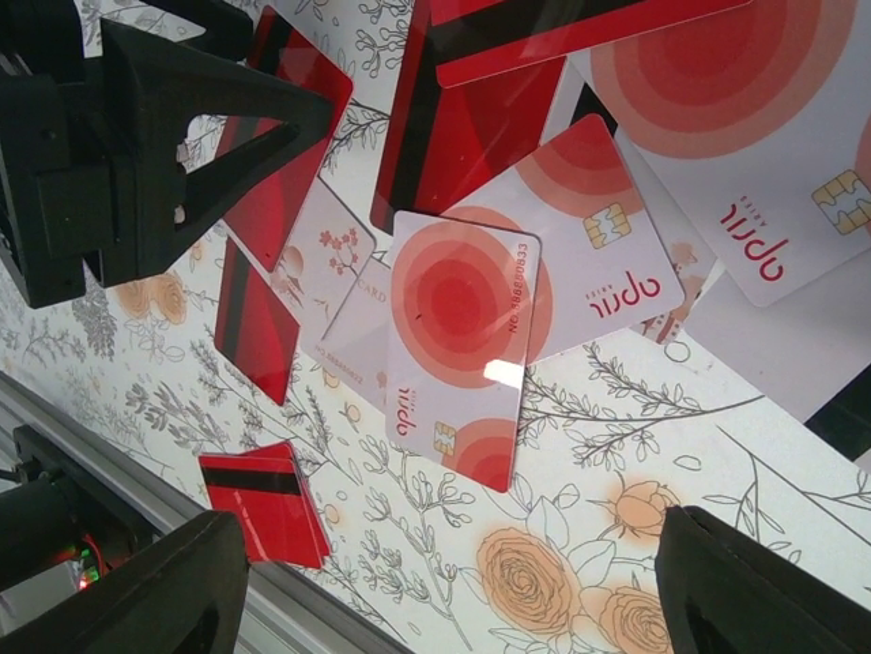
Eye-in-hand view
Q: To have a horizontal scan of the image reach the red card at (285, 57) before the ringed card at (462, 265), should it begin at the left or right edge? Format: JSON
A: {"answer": "left"}
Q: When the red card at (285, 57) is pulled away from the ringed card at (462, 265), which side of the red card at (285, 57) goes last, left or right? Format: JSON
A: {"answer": "right"}
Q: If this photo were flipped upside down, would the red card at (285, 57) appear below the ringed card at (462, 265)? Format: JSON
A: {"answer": "yes"}
